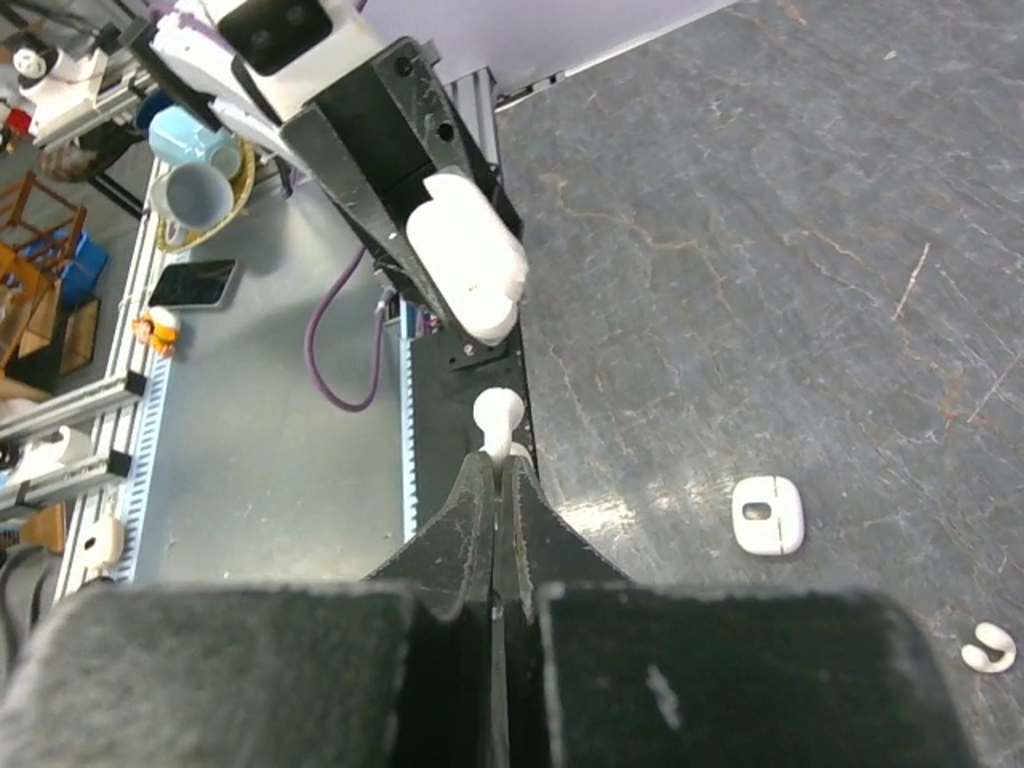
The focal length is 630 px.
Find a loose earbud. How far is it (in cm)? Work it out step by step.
Pixel: (989, 640)
Endpoints: (976, 671), (1004, 631)
Size in pixels = √((1004 - 976)² + (671 - 631)²) = 49 px
Actual size ≈ 2.8 cm
Depth = focal length × actual size / size in pixels = 630 × 2.8 / 49 = 36.0 cm
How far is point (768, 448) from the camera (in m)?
0.458
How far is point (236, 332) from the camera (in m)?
0.759
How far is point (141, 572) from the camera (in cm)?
66.3
